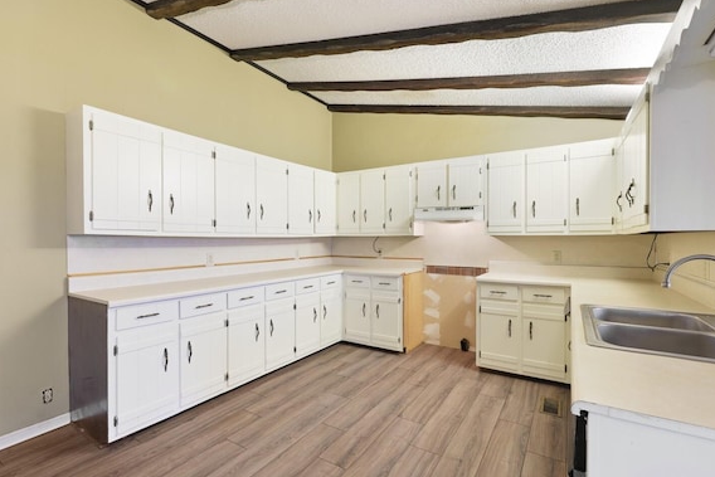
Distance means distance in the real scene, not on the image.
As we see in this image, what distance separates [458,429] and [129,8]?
13.6 feet

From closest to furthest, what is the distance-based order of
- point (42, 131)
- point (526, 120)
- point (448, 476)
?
point (448, 476)
point (42, 131)
point (526, 120)

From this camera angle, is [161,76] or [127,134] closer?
[127,134]

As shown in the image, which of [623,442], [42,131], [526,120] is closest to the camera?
[623,442]

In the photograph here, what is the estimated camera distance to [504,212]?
11.8 ft

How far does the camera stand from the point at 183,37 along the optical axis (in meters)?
3.26

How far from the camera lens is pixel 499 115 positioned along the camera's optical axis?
3.89m

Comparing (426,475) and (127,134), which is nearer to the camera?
(426,475)

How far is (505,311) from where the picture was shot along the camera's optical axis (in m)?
3.31

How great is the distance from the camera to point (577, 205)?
3264mm

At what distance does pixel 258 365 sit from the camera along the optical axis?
10.4 feet

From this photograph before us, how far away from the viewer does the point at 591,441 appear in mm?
911

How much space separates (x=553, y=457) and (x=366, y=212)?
10.2 feet

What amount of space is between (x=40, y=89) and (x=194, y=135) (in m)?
1.11

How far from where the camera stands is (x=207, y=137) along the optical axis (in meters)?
3.45

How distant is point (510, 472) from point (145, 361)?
240 centimetres

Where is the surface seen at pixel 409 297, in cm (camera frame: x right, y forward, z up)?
(61, 405, -69)

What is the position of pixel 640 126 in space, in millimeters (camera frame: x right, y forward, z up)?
(1717, 2108, 679)

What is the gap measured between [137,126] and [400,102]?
3.00m

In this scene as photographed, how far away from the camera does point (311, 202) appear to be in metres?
4.29

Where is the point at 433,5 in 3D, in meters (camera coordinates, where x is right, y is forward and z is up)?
(0.53, 2.41, 1.60)

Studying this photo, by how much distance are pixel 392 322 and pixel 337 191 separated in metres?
1.90

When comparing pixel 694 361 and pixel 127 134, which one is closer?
pixel 694 361
